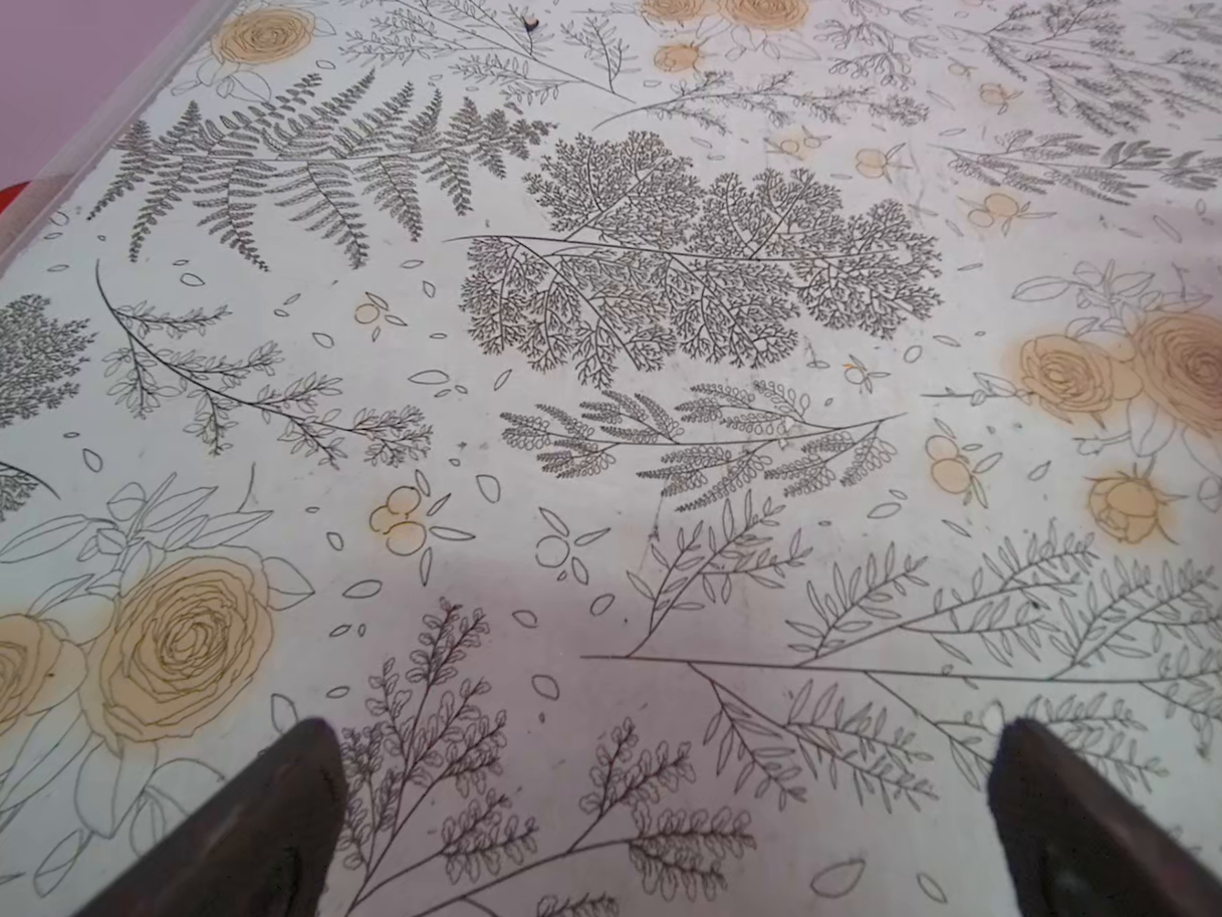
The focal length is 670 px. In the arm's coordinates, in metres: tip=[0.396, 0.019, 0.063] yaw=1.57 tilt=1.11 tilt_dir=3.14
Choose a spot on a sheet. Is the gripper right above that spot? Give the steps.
Sheet: pixel (664, 350)
Where the gripper would land: (679, 788)
Gap right in the picture ~ -0.004 m
Gap up in the picture ~ 0.100 m
Picture right, in the arm's axes = (cos(yaw), sin(yaw)) = (cos(1.57), sin(1.57)) = (0.001, 1.000)
Picture up, in the arm's axes = (-sin(yaw), cos(yaw)) = (-1.000, 0.001)
Move = gap right * picture right + gap up * picture up = -0.004 * (0.001, 1.000) + 0.100 * (-1.000, 0.001) = (-0.100, -0.004) m
Goal = tip + move = (0.396, 0.019) + (-0.100, -0.004) = (0.296, 0.015) m
Distance to move = sqrt((-0.100)**2 + (-0.004)**2) = 0.100 m
Lined up (within 0.02 m)? 0.100 >= 0.02, so no
